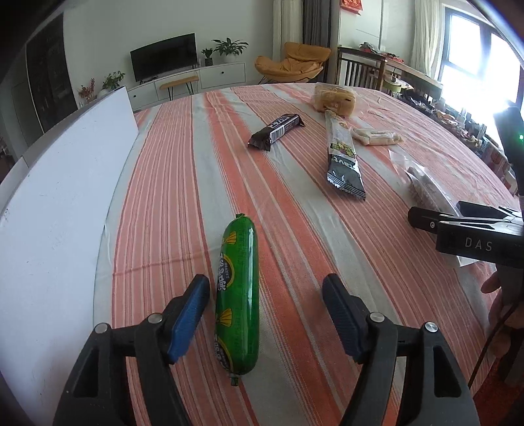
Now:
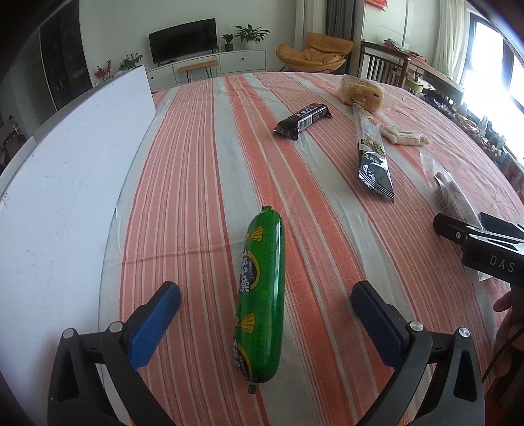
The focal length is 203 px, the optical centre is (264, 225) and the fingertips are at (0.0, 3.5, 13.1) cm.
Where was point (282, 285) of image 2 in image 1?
[256, 283]
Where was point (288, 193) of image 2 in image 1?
[261, 201]
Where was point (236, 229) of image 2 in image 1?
[214, 237]
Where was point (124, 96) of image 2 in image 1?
[108, 119]
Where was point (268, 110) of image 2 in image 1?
[243, 124]
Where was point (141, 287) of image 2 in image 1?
[131, 296]
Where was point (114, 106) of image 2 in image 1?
[99, 128]
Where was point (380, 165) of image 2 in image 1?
[350, 167]
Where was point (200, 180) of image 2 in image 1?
[180, 195]
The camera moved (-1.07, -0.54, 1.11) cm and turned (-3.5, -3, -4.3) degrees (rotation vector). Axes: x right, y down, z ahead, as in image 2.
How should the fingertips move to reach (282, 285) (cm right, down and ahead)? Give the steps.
Match in image 1: (256, 283)
Lens distortion: too large to triangulate
Depth by eye ≈ 9.9 cm
Right of the camera = (x − centre x) × depth / focal length = (282 − 264) × 9.9 / 203 = 0.9 cm
Down from the camera = (y − centre y) × depth / focal length = (285 − 225) × 9.9 / 203 = 2.9 cm
From the fingertips = (right, down, depth) − fingertips = (0.9, 2.9, 9.9) − (0.0, 3.5, 13.1) = (0.9, -0.6, -3.2) cm
Would the fingertips close on that exact spot? maybe
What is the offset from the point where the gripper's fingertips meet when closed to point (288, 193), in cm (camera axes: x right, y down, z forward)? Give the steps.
Match in image 1: (261, 201)
Lens distortion: small
Corrected for the turn = (261, 201) rotated by (3.5, 3, 4.3) degrees = (274, 189)
Disparity in x = 274 − 288 = -14 px
Pixels from centre = 274 − 264 = 10 px
Depth = (focal length × move right − pixels from centre × move ahead) / disparity = (203 × (-1.07) − 10 × 1.11) / (-14) = (-217.21 − 11.1) / (-14) = -228.31 / (-14) = 16.3 cm
Right of the camera = (x − centre x) × depth / focal length = (288 − 264) × 16.3 / 203 = 1.9 cm
Down from the camera = (y − centre y) × depth / focal length = (193 − 225) × 16.3 / 203 = -2.6 cm
From the fingertips = (right, down, depth) − fingertips = (1.9, -2.6, 16.3) − (0.0, 3.5, 13.1) = (1.9, -6.1, 3.2) cm
Would the fingertips close on that exact spot? no
